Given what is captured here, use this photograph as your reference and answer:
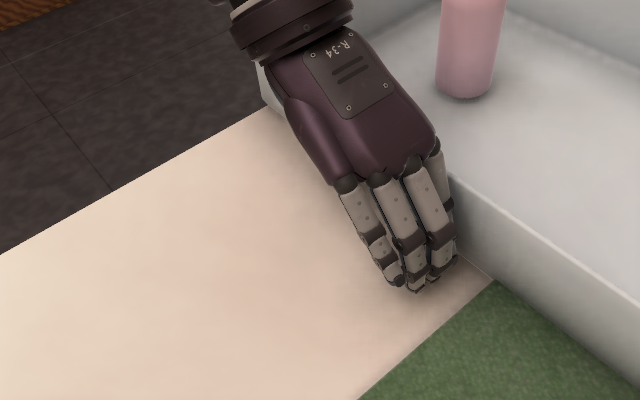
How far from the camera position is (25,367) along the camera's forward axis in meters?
0.310

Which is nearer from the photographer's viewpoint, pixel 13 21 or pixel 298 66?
pixel 298 66

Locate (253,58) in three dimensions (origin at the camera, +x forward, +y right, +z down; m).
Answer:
(0.278, -0.033, -0.071)

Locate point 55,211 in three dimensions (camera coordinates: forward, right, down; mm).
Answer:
(1489, -714, 31)

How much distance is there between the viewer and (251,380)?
0.295m

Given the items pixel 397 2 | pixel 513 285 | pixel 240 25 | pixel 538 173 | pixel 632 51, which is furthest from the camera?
pixel 397 2

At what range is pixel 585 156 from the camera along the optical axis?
1.246 ft

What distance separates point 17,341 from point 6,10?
221.5 cm

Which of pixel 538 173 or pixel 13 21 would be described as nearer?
pixel 538 173

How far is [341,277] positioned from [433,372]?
3.13 inches

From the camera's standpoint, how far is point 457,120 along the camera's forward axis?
1.359 feet

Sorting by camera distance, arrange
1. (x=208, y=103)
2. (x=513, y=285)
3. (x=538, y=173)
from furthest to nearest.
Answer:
(x=208, y=103), (x=538, y=173), (x=513, y=285)

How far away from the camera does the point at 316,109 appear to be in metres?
0.272

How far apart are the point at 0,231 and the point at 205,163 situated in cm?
129.9

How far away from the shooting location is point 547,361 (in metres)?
0.282

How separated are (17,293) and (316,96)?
229 mm

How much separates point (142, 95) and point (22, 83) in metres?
0.460

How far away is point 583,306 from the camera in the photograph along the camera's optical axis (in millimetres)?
269

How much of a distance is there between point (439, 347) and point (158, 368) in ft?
0.503

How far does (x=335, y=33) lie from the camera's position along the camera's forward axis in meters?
0.277

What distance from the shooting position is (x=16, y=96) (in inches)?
72.94

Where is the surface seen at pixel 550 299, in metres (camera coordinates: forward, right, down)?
(0.287, 0.120, 0.052)

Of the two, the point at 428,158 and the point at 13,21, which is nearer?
the point at 428,158
